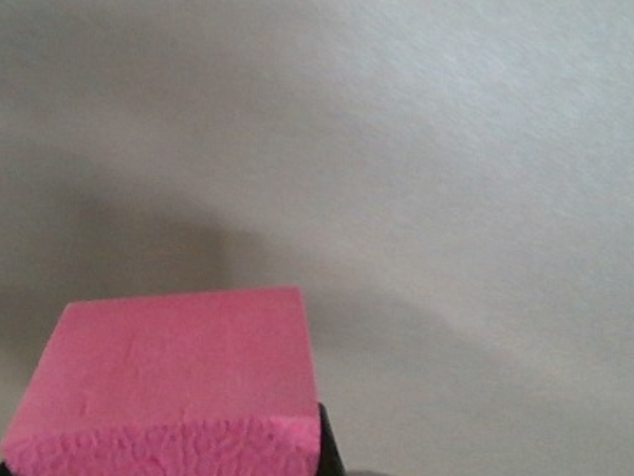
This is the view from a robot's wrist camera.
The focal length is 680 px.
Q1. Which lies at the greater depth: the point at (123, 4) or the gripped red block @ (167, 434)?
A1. The point at (123, 4).

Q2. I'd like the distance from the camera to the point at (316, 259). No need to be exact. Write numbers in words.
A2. Nine inches.

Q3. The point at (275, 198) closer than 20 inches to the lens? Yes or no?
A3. Yes.

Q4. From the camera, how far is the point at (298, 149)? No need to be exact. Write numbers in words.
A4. Eight inches.

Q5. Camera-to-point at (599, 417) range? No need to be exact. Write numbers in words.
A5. Nine inches.

